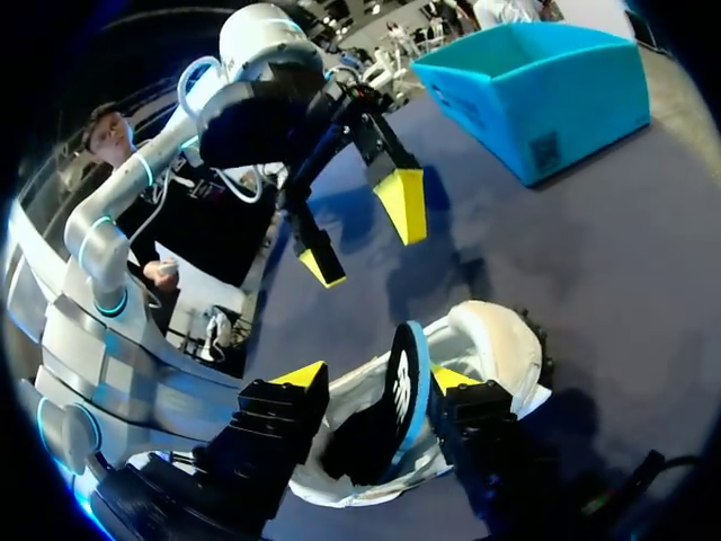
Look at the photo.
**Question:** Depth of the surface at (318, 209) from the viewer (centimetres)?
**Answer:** 59.7 centimeters.

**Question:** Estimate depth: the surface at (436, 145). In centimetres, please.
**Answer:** 39.0 centimeters.

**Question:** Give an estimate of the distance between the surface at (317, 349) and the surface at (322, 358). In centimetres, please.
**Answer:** 2.1 centimeters.

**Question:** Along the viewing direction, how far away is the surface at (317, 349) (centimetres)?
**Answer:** 33.9 centimeters.

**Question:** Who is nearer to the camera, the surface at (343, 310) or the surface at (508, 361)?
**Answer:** The surface at (508, 361).

